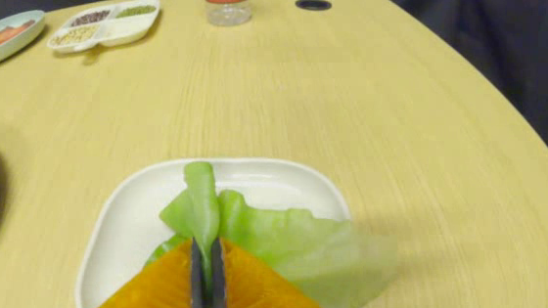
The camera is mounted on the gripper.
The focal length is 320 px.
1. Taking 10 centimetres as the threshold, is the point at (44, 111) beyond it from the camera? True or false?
true
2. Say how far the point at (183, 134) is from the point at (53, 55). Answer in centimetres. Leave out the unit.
30.8
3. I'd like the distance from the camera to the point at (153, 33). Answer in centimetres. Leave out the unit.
38.0
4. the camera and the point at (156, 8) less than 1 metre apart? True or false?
true
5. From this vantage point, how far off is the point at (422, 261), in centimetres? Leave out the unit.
15.3
